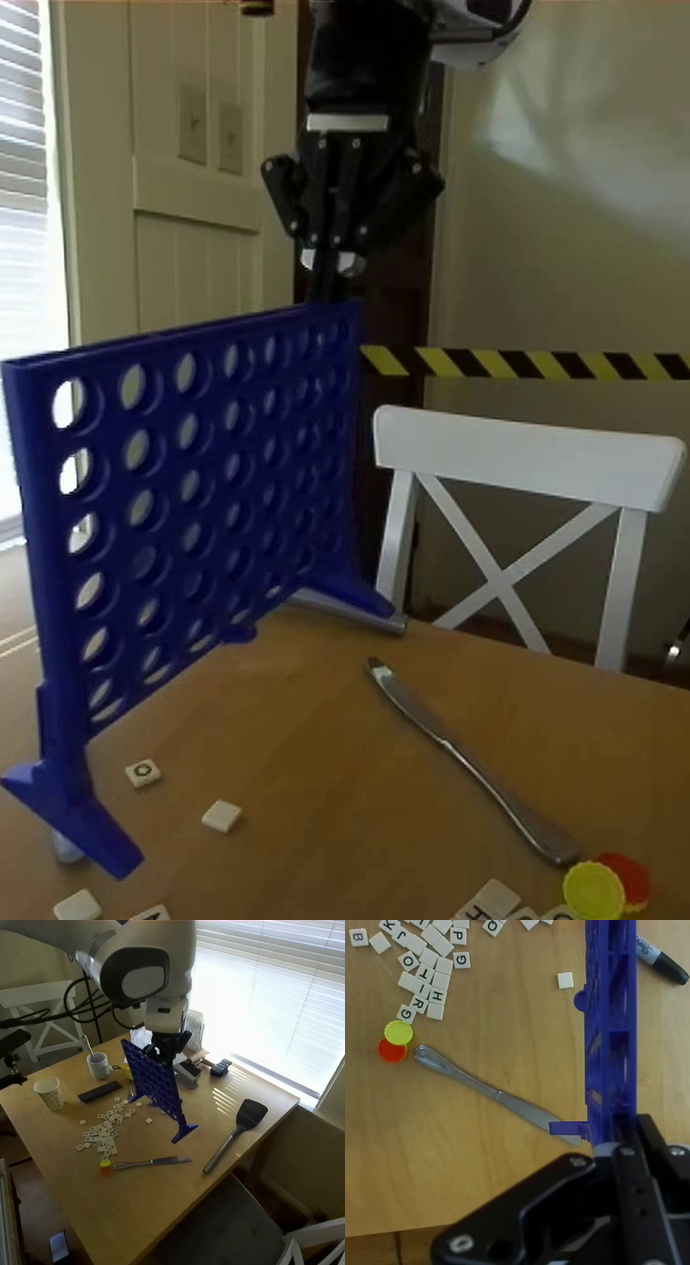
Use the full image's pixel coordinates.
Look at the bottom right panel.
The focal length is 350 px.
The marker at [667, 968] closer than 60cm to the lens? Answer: yes
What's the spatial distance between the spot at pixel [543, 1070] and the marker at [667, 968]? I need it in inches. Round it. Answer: Roughly 8in.
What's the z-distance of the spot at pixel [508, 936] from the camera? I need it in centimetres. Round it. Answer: 45cm from the camera.
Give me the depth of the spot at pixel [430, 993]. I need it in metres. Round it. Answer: About 0.47m from the camera.
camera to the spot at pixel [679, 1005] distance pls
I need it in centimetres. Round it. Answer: I'd estimate 46cm.
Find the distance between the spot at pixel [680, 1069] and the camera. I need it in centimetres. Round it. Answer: The spot at pixel [680, 1069] sits about 47cm away.
